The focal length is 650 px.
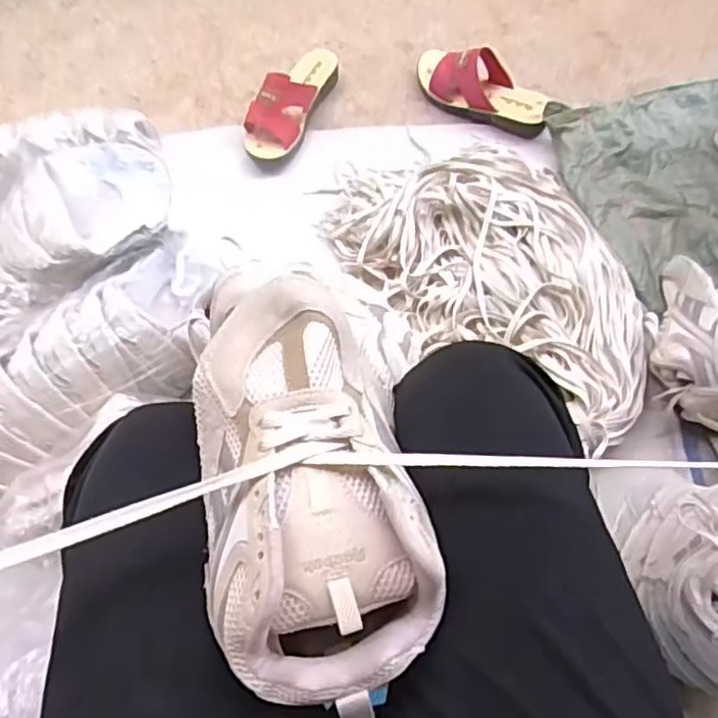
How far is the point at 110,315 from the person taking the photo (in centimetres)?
76.7

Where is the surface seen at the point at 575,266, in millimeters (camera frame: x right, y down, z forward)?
(275, -117, 821)

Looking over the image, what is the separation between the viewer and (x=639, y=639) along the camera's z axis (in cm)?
34.8

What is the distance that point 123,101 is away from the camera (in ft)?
3.58

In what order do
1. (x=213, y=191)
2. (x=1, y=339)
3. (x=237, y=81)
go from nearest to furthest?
1. (x=1, y=339)
2. (x=213, y=191)
3. (x=237, y=81)

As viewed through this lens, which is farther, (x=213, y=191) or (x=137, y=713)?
(x=213, y=191)

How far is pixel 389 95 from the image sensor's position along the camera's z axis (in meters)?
1.07

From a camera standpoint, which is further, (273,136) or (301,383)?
(273,136)

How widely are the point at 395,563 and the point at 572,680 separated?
0.336ft

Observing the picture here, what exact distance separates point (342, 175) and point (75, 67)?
1.757ft

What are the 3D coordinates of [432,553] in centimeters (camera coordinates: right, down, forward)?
(3.6, 9.4, 31.2)

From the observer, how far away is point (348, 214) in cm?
94.3

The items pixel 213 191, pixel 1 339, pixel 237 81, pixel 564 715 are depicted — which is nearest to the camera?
pixel 564 715

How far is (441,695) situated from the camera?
33.2 centimetres

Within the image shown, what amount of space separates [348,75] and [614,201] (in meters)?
0.49

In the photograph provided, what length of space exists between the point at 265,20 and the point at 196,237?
0.52 metres

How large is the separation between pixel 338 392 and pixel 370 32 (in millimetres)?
968

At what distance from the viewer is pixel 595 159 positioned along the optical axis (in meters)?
0.95

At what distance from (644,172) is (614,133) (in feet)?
0.24

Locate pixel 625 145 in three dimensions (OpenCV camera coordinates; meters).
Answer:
(0.398, -0.319, 0.964)

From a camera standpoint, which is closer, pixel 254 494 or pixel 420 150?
pixel 254 494

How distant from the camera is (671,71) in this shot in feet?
3.52

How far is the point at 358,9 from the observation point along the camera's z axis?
1.15 meters
